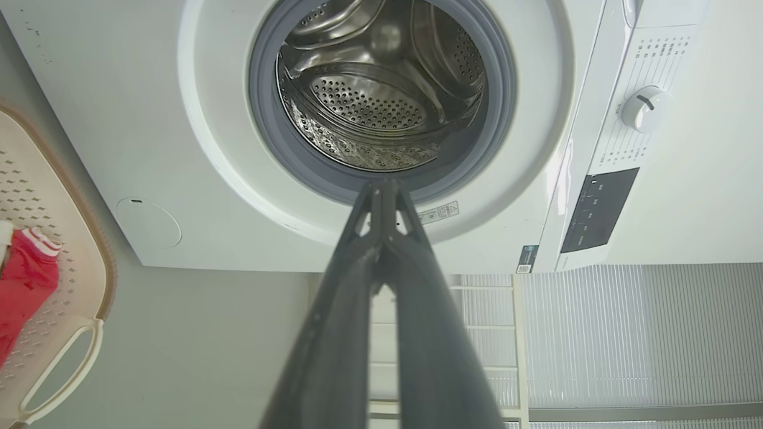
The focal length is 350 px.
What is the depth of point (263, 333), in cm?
123.8
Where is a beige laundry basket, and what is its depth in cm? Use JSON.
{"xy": [0, 170], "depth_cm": 36.4}
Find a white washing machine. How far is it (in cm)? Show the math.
Pixel: (278, 61)
Opposite edges: (47, 97), (673, 97)
Span in pixels = 673 − 47 = 626 px
Real span ≈ 82.8 cm
Depth = focal length × real span ÷ span in pixels = 350 × 82.8 ÷ 626 = 46.3 cm
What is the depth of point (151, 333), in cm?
70.5
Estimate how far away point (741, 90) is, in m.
0.444
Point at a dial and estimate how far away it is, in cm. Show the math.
Pixel: (645, 108)
Opposite edges: (635, 129), (657, 88)
Span in pixels = √((657 − 635)² + (129 − 88)²) = 47 px
Real span ≈ 5.7 cm
Depth = focal length × real span ÷ span in pixels = 350 × 5.7 ÷ 47 = 42.4 cm
